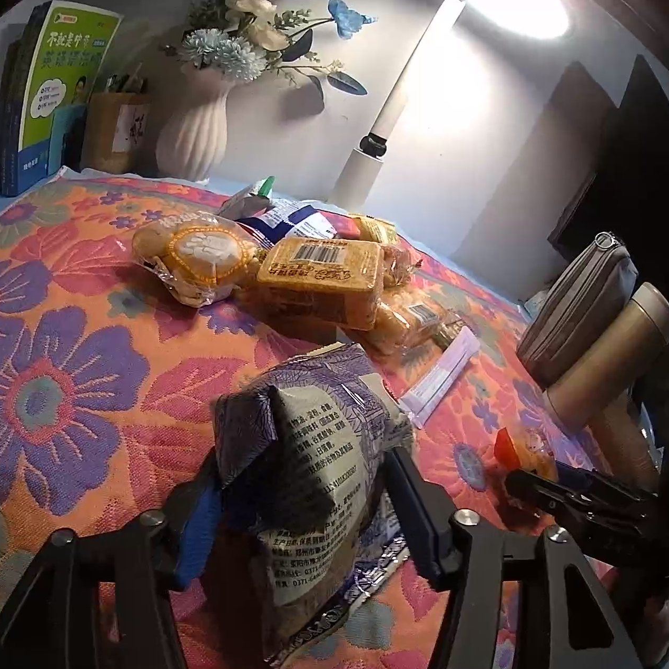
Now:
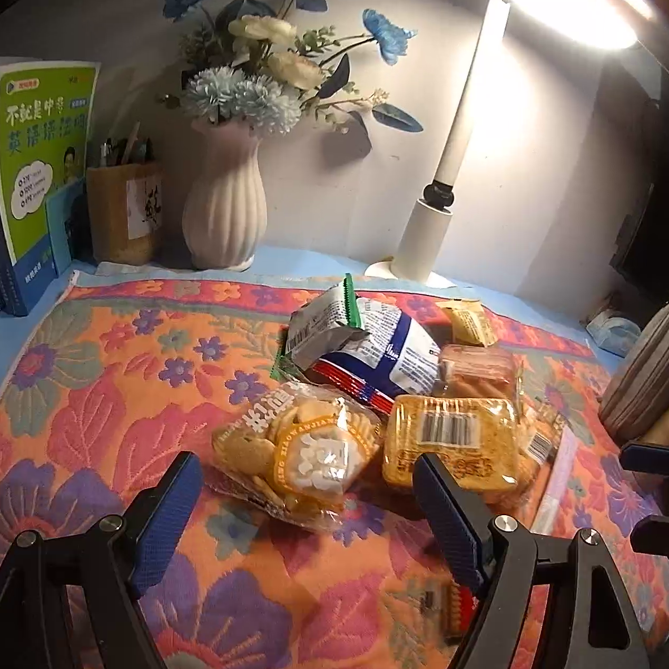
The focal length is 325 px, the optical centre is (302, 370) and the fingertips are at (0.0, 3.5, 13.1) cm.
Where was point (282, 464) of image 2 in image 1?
[174, 240]
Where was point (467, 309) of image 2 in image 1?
[376, 223]
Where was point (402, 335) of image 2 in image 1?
[303, 215]
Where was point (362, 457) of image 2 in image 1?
[239, 256]
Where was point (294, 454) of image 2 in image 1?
[186, 238]
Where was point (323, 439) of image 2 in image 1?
[211, 236]
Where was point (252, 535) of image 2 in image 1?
[141, 309]
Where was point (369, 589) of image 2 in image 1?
[227, 369]
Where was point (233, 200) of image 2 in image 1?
[199, 128]
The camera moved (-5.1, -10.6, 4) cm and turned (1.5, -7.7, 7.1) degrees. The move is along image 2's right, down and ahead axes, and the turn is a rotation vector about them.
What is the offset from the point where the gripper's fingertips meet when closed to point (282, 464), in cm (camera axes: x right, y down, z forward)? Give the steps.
In image 1: (174, 240)
Lens distortion: too large to triangulate
Estimated depth ~ 14.3 cm
Right of the camera ~ -0.9 cm
Down from the camera ~ 4.3 cm
From the fingertips = (right, down, depth) - fingertips = (-0.9, 4.3, 14.3) - (0.0, 3.5, 13.1) = (-0.9, 0.8, 1.2) cm
Would closing now pinch that exact spot? maybe
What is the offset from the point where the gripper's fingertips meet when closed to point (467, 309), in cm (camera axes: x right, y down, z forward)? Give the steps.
In image 1: (376, 223)
Lens distortion: too large to triangulate
Estimated depth ~ 27.2 cm
Right of the camera ~ 15.4 cm
Down from the camera ~ -5.7 cm
From the fingertips = (right, down, depth) - fingertips = (15.4, -5.7, 27.2) - (0.0, 3.5, 13.1) = (15.4, -9.2, 14.1) cm
Would closing now pinch that exact spot? no
